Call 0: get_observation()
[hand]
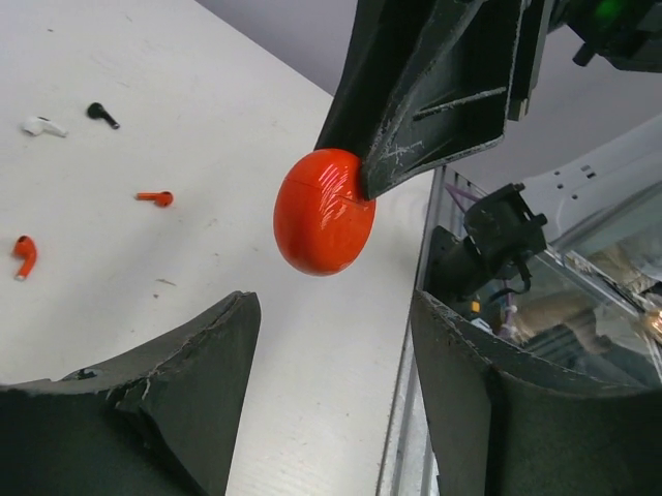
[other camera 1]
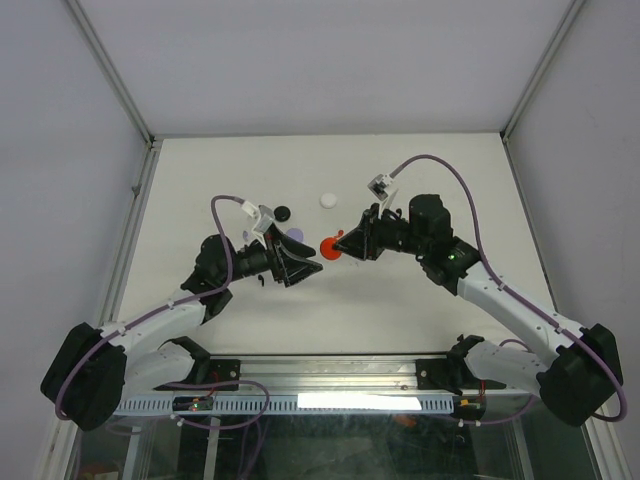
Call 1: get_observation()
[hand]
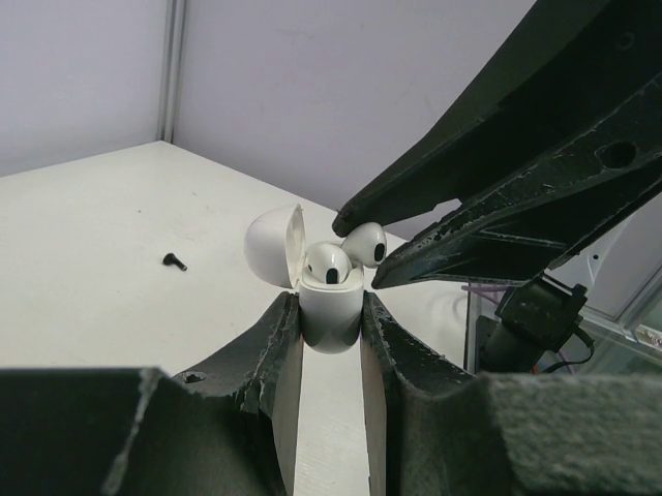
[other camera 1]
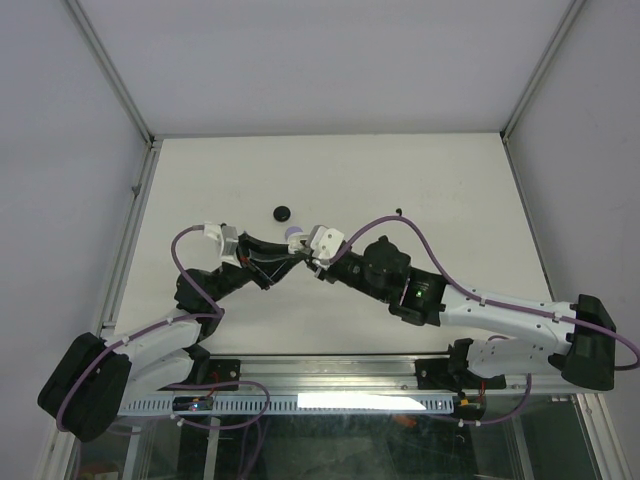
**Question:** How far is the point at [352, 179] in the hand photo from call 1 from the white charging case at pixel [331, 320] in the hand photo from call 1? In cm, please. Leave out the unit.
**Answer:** 72.4

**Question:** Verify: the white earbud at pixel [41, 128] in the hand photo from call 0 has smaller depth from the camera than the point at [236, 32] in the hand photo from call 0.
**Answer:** Yes.

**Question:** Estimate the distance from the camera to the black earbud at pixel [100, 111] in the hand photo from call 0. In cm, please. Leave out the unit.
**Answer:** 40.8

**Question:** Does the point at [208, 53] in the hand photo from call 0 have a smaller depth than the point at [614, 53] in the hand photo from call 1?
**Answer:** No.

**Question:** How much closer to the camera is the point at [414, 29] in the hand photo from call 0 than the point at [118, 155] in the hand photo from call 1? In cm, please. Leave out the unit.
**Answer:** 58.1

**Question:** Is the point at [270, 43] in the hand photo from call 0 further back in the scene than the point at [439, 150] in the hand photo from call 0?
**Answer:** Yes.

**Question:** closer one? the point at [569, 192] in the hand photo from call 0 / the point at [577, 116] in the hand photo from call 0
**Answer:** point at [569, 192] in the hand photo from call 0

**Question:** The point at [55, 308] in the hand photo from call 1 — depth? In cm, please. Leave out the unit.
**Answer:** 41.0

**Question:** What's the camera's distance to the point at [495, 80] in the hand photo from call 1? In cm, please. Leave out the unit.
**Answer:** 13.8

